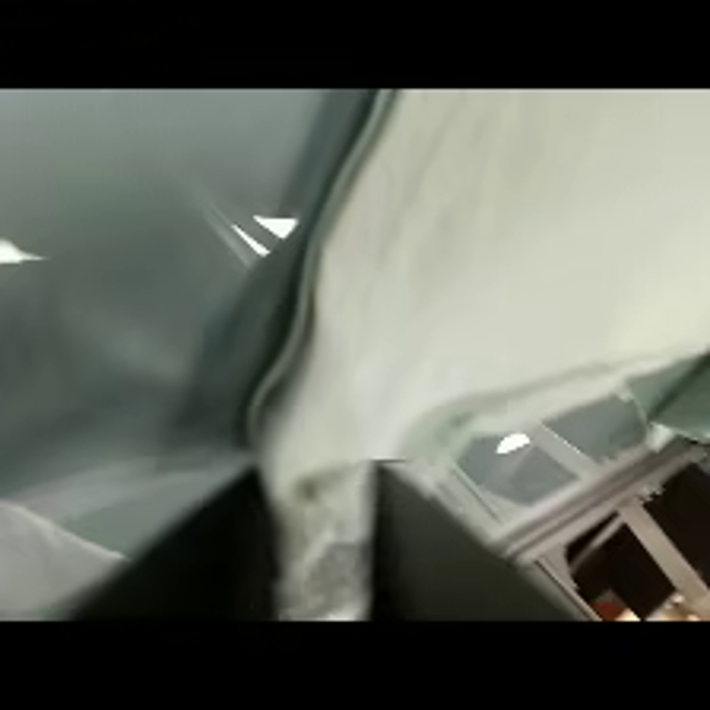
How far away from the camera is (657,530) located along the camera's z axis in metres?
0.66

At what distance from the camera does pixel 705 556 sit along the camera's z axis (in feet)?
2.13

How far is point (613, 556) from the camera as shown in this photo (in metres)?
0.74

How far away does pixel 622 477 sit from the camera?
1.842ft

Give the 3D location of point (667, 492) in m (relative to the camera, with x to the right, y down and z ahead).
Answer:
(0.304, 0.114, 0.689)

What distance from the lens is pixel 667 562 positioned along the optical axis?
661 millimetres

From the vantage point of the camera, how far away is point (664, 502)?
68.3 centimetres

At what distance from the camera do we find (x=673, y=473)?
2.249 ft

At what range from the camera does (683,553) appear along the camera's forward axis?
65.1 cm

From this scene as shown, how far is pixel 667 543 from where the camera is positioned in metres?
0.66
